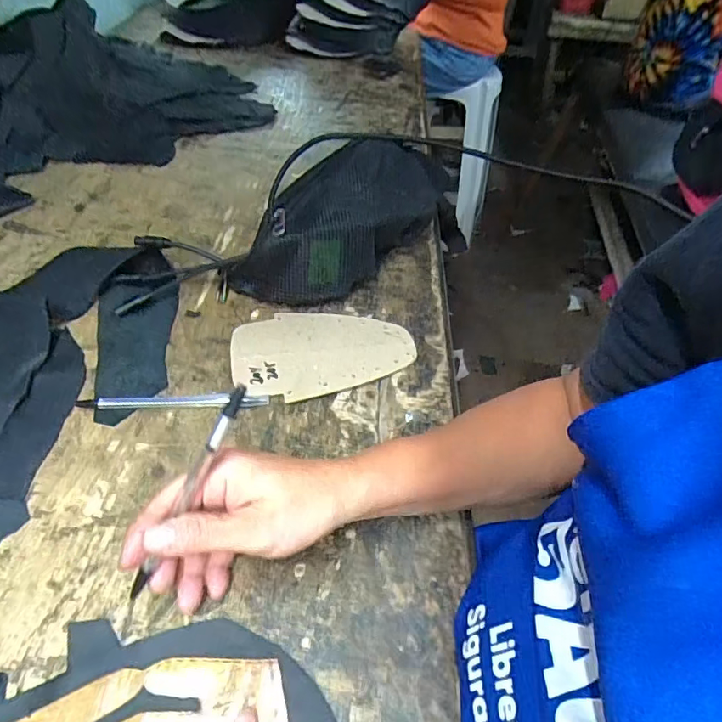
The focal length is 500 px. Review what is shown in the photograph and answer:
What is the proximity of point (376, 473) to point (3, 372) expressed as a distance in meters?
0.319

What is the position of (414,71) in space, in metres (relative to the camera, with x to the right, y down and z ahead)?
(0.105, -0.562, 0.965)

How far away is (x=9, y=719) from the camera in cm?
25.5

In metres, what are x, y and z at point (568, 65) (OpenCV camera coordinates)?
(0.966, -1.373, 2.312)

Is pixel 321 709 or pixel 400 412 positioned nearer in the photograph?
pixel 321 709

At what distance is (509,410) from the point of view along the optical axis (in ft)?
1.120

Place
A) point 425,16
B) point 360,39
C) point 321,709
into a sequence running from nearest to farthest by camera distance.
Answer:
1. point 321,709
2. point 360,39
3. point 425,16

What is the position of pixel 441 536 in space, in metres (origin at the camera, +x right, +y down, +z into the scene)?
(0.056, 0.122, 0.346)

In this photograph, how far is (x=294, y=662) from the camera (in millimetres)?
286

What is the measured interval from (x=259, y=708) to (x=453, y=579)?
136mm

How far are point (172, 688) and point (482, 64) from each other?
163.9cm

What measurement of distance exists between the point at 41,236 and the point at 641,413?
0.586 m

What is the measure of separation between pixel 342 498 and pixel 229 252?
362 mm

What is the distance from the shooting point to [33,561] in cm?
31.2

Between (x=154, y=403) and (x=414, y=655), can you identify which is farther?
(x=154, y=403)

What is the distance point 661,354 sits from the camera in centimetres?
22.2

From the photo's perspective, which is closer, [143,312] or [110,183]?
[143,312]

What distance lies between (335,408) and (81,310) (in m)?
0.256

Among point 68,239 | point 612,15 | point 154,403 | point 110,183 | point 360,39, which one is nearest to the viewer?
point 154,403

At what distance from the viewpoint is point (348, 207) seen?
0.468m

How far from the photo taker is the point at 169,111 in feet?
2.365

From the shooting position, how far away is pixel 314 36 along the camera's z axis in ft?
3.207

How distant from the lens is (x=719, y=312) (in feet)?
0.604
